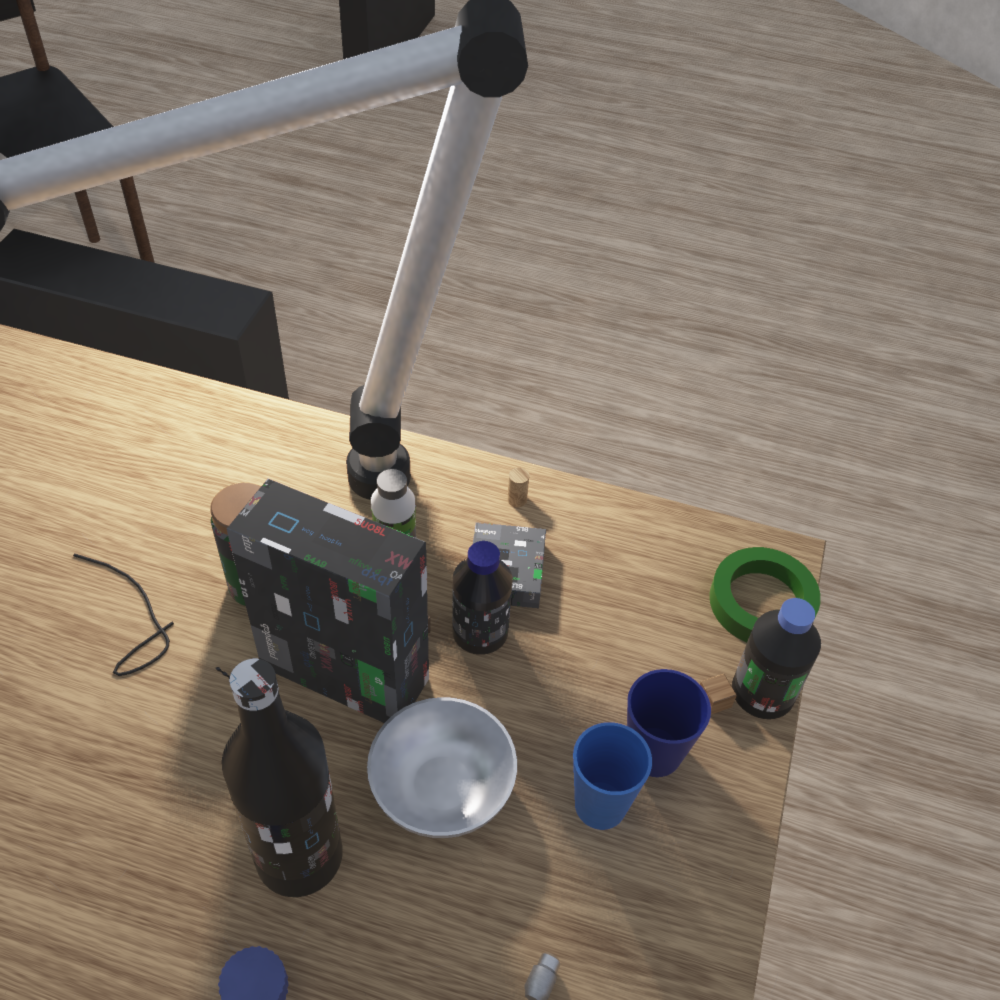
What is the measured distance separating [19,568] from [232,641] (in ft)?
0.814

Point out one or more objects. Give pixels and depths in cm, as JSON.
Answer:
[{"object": "plug", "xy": [542, 977], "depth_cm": 88.3}, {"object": "bottle", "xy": [394, 502], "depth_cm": 110.9}]

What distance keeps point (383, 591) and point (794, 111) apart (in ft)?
9.406

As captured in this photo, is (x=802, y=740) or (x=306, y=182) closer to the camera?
(x=802, y=740)

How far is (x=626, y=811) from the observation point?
3.171ft

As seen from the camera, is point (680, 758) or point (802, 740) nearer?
point (680, 758)

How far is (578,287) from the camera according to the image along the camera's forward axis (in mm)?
2715

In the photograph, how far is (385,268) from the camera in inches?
107.64

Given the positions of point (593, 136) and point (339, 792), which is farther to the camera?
point (593, 136)

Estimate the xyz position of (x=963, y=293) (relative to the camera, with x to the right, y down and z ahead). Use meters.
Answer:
(1.165, -0.519, 2.758)

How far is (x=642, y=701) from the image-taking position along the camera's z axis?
1.013 metres

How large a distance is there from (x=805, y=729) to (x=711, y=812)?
1026 mm

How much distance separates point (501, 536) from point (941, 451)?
1583mm

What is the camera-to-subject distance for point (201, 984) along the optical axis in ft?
2.922

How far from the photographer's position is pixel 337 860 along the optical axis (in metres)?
0.943

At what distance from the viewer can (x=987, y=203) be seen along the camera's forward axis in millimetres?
3010

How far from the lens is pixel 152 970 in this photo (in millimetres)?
896

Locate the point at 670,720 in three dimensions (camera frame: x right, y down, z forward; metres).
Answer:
(0.161, 0.208, 1.035)
